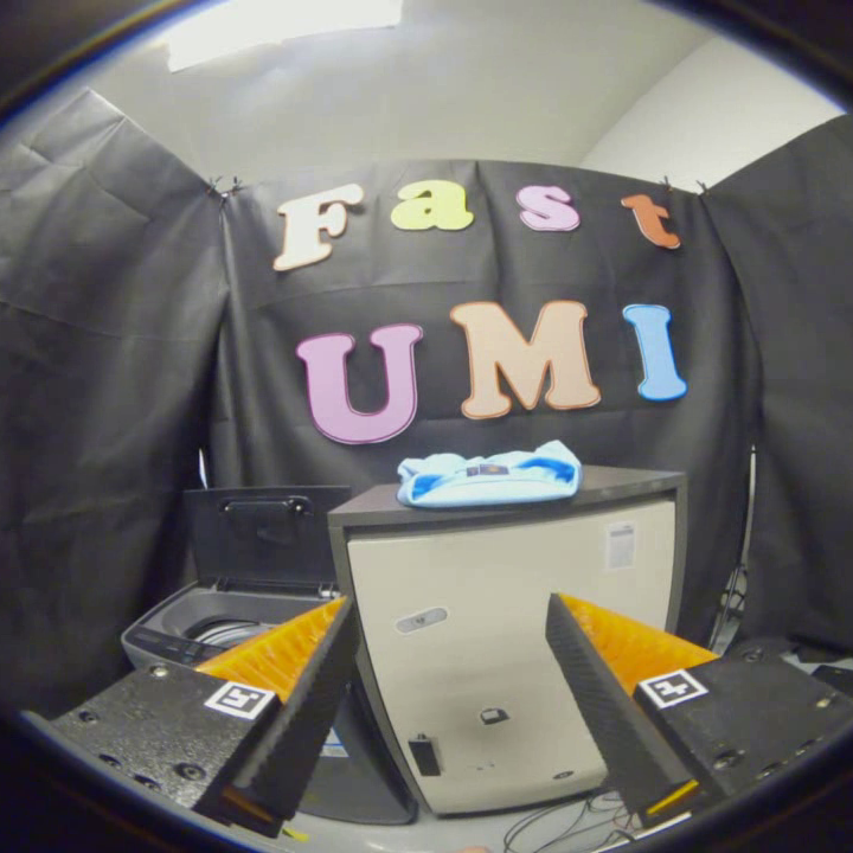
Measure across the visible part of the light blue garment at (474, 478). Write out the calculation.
Actual size ≈ 17.8 cm
Edge pixels: (400, 487), (581, 467)
Size in pixels = sqrt((581 - 400)^2 + (487 - 467)^2) = 182 px
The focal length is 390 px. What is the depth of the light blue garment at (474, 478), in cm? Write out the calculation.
Distance from the camera = focal length * actual size / size in pixels = 390 * 17.8 / 182 = 38.1 cm
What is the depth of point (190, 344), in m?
0.74
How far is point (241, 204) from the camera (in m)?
0.87
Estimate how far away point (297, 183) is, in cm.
88.7
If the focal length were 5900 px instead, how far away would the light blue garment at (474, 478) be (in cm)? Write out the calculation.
Distance from the camera = focal length * actual size / size in pixels = 5900 * 17.8 / 182 = 577.0 cm
